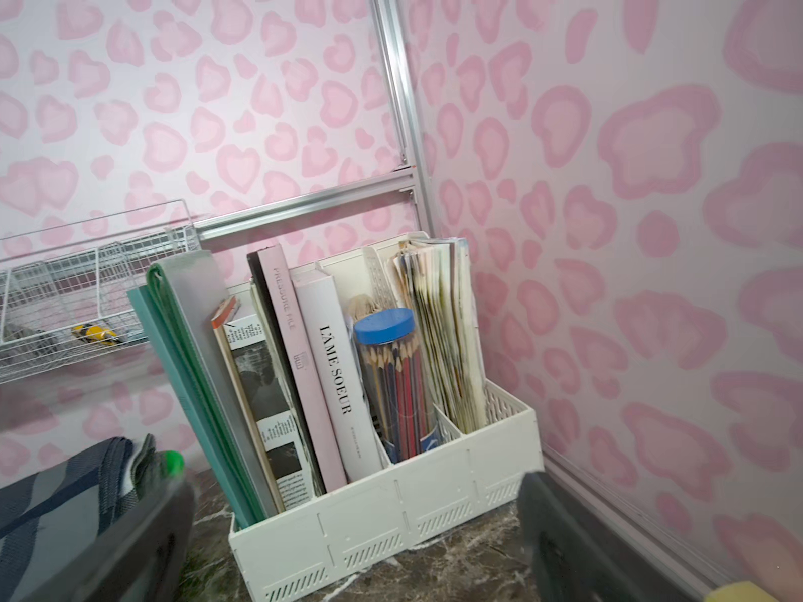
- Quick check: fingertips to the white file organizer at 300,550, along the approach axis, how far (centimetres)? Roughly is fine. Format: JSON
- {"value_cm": 13}
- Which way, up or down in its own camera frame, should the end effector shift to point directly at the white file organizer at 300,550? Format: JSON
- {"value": "down"}
